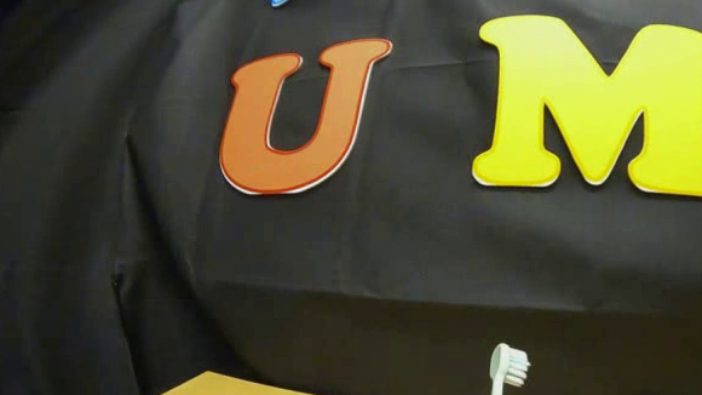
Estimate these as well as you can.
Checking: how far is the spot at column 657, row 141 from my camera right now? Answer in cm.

36.1 cm

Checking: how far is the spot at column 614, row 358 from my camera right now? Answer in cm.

34.8 cm

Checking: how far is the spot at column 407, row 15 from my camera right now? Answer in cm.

56.6 cm

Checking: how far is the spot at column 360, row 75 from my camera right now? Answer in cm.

56.5 cm

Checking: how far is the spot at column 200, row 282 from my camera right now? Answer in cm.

60.1 cm

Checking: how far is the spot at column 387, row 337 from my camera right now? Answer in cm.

46.8 cm

